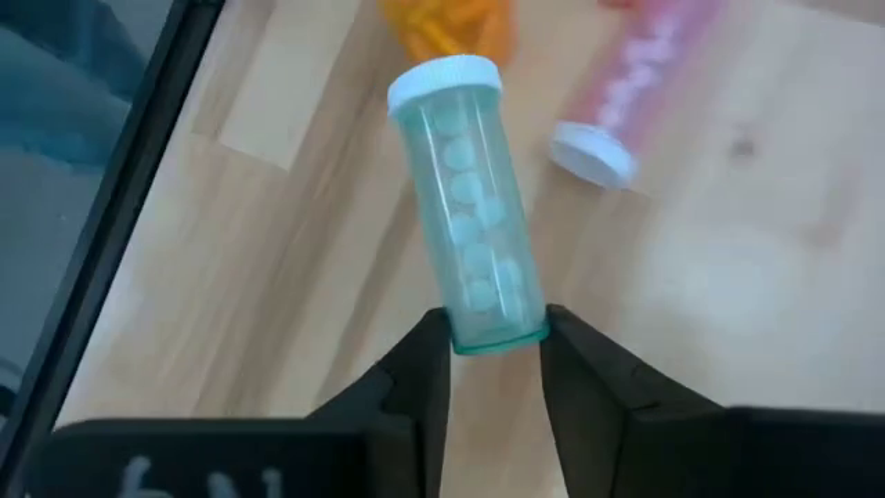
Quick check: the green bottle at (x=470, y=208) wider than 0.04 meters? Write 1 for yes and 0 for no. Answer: 0
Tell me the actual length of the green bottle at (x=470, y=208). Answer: ~0.064 meters.
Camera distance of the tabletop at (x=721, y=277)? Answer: ~0.137 meters.
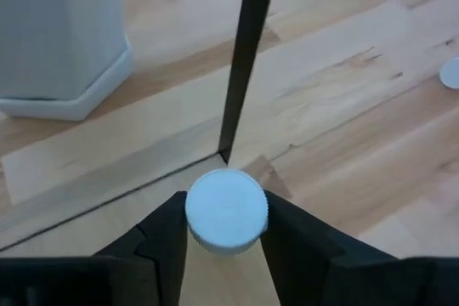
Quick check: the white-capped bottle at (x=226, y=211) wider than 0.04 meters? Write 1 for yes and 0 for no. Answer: 0
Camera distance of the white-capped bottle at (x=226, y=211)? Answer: ~0.088 meters.
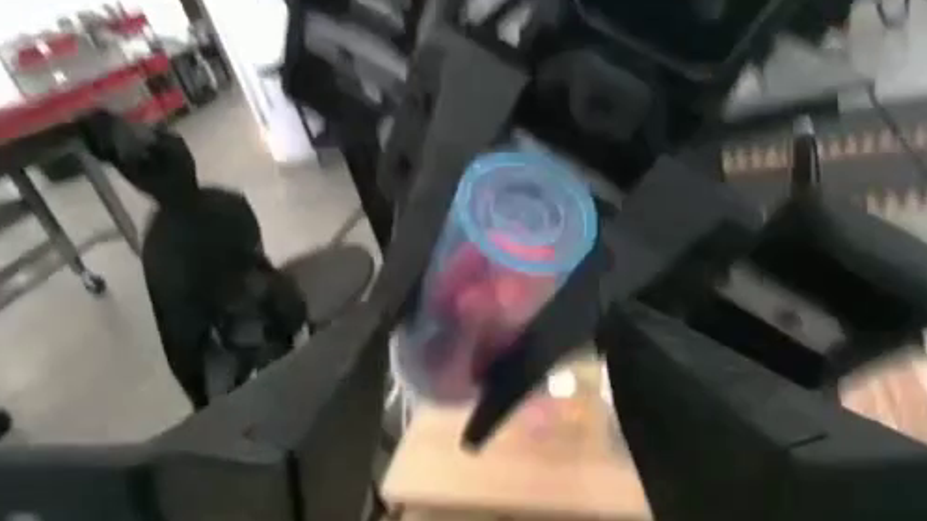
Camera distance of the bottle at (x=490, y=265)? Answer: ~0.087 meters.
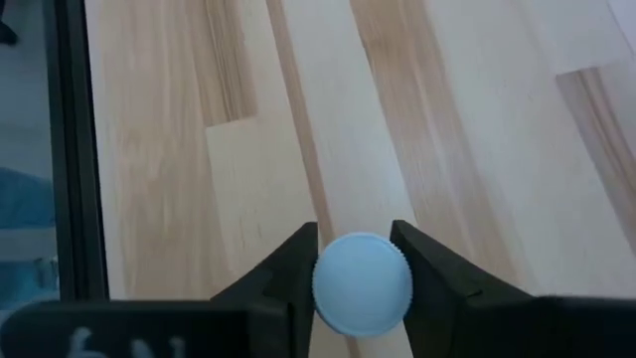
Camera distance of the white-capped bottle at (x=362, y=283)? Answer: ~0.080 meters.
